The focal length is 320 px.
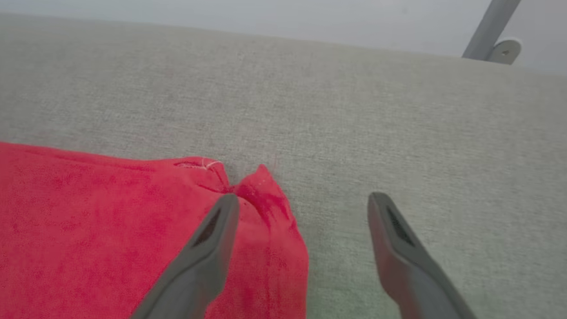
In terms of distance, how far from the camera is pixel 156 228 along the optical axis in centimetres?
17.8

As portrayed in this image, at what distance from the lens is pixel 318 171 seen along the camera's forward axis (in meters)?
0.210

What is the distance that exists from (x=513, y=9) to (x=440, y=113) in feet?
1.171

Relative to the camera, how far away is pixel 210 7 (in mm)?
465

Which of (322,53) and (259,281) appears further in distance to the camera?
(322,53)

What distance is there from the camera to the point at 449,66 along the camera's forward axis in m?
0.283

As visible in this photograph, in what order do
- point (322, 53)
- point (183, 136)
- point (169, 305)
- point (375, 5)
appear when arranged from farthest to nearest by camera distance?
point (375, 5)
point (322, 53)
point (183, 136)
point (169, 305)

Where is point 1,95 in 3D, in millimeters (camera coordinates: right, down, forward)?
(-218, -50, 246)

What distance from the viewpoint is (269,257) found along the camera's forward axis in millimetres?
169

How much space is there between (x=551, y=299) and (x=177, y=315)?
0.669 feet

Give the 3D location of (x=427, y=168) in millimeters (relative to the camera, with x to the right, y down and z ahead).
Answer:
(99, 7, 214)

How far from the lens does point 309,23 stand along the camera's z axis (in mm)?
461

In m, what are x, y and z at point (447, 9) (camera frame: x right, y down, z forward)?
(0.221, -0.202, 0.408)

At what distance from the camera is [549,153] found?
23.0 centimetres

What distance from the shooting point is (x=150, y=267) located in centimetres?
16.7

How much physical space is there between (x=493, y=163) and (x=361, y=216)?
0.110 meters

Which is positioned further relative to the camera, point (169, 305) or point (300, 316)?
point (300, 316)

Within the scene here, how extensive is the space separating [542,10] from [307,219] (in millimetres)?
530

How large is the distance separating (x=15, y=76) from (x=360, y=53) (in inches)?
11.55

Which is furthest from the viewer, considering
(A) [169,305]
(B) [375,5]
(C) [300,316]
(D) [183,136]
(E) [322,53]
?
(B) [375,5]

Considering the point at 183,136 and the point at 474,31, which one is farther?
the point at 474,31

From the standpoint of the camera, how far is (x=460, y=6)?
400 mm
